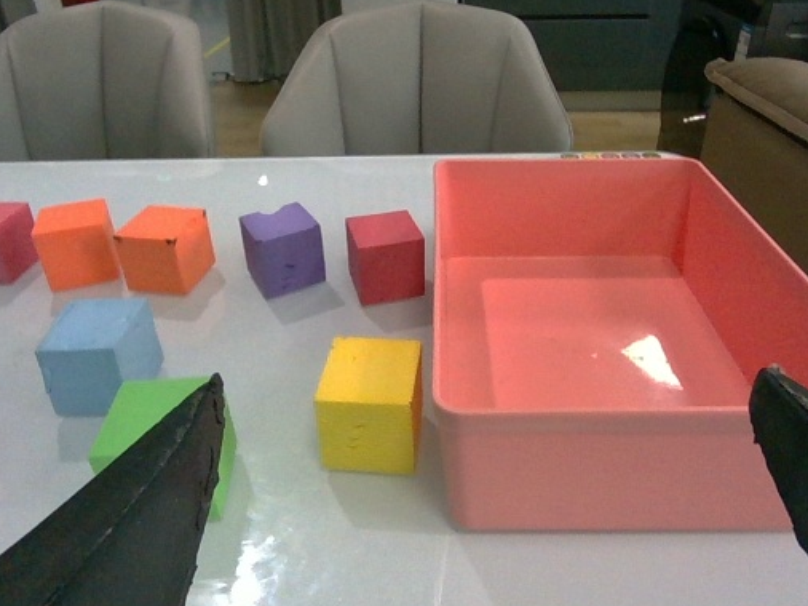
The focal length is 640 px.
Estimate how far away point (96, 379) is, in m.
0.440
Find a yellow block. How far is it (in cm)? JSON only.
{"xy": [369, 403], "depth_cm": 37.8}
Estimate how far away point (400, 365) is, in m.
0.404
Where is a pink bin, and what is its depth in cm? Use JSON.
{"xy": [650, 472], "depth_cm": 33.8}
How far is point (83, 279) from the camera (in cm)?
60.4
